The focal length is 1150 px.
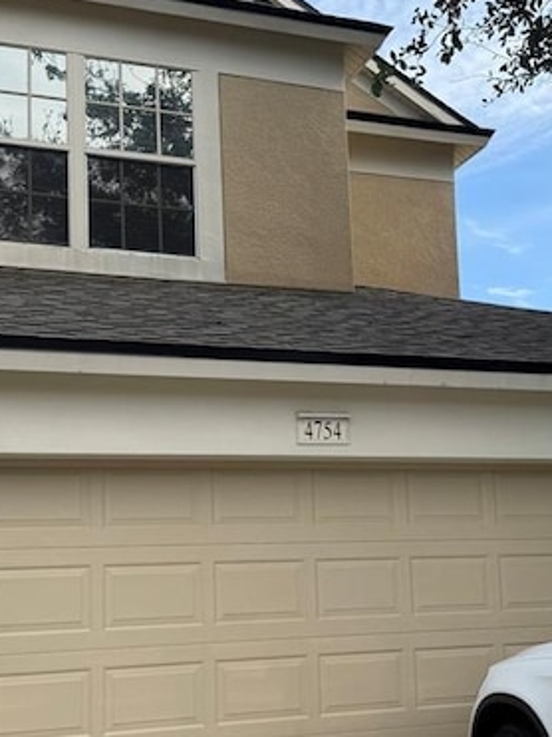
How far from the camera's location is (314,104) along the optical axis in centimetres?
976

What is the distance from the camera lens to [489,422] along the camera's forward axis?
23.6ft

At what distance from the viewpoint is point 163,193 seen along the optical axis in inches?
362

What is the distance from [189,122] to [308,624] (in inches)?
174

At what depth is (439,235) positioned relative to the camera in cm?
1182

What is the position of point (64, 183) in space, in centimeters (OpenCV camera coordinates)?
(-158, -138, 892)

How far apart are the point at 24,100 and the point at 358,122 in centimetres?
367

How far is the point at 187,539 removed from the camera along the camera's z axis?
265 inches

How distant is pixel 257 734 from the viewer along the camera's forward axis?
6.62m

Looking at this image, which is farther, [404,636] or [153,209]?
[153,209]

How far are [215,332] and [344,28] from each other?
3.92 meters

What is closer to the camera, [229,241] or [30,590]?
[30,590]

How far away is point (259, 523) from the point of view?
6.87 m

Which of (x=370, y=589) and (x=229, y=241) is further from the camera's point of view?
(x=229, y=241)

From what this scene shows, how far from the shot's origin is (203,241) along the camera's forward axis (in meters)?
9.17

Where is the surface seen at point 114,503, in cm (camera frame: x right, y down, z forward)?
(-92, 78, 664)

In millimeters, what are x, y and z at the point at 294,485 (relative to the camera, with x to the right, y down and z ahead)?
(120, 721, 6985)

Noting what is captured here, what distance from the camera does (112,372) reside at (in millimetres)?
6341

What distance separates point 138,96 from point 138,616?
450 centimetres

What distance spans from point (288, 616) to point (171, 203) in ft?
12.4

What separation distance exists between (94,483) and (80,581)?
56 centimetres
